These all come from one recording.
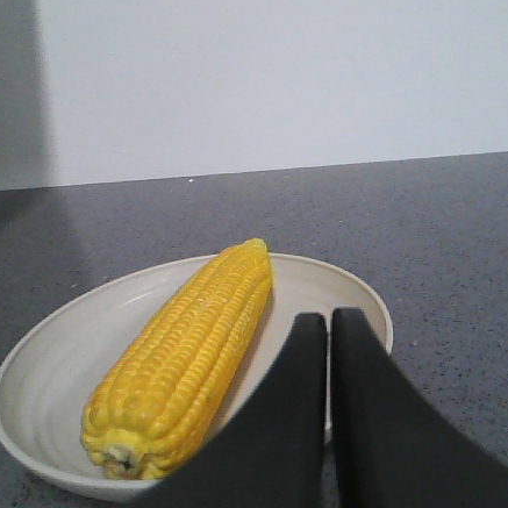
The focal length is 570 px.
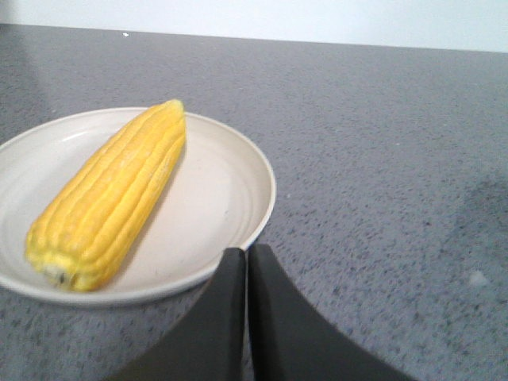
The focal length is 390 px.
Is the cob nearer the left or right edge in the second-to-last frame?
left

